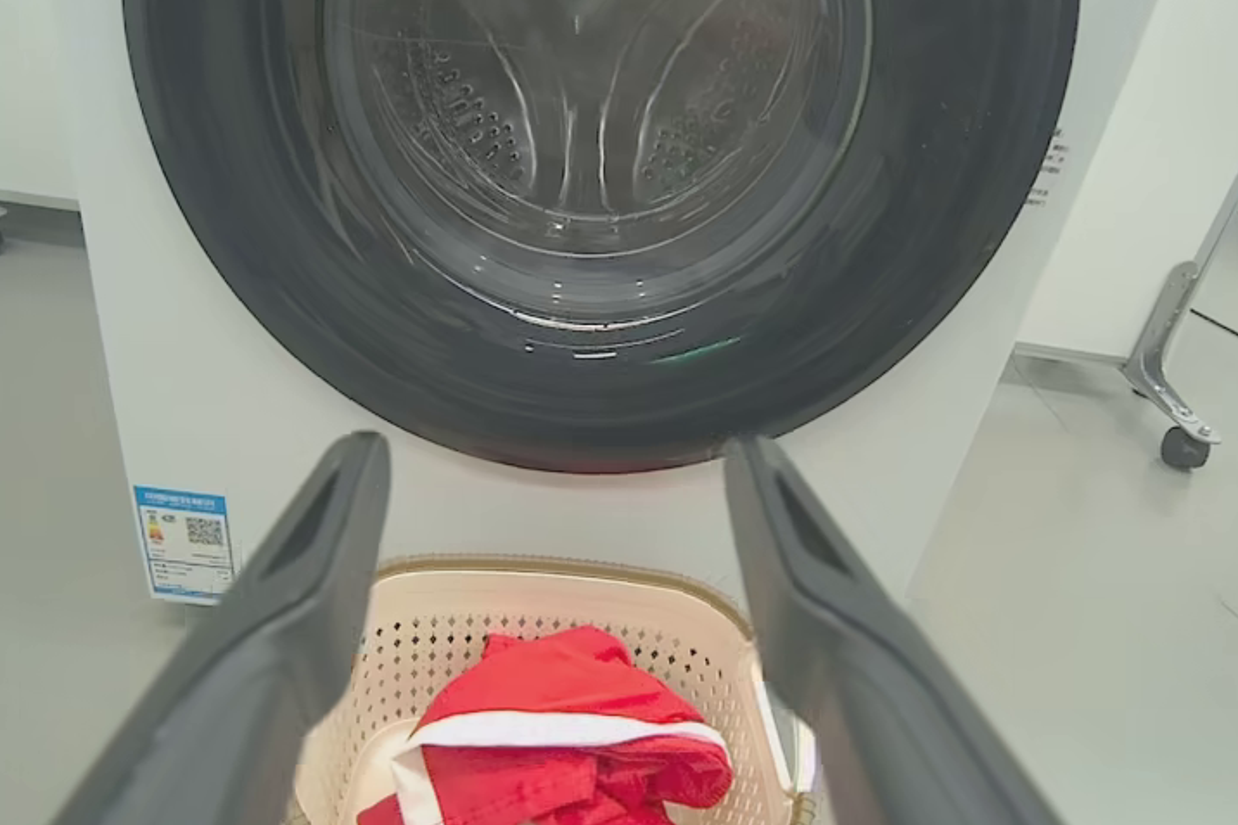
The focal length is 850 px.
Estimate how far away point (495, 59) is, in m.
0.495
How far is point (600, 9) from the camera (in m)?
0.479
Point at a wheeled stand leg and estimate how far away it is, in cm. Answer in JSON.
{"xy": [1190, 436], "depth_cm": 104.9}
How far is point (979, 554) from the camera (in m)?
0.857
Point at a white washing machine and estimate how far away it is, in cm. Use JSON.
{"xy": [599, 18], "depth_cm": 48.1}
